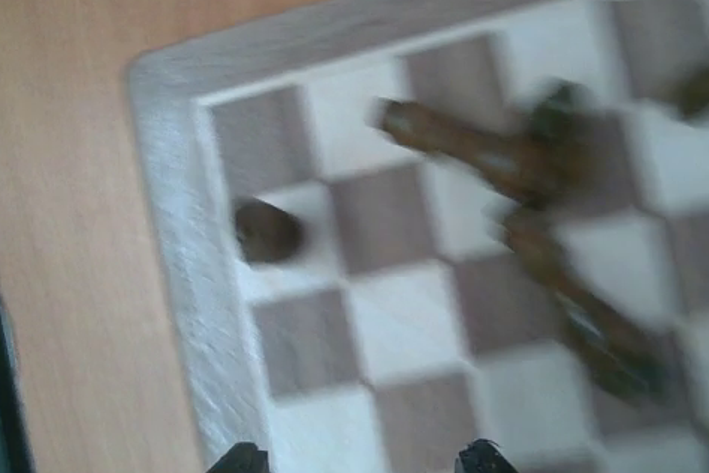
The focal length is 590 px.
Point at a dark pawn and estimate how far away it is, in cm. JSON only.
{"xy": [269, 234], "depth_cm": 14.3}
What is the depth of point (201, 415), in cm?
17.9
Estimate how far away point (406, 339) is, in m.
0.171
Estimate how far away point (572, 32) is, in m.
0.165
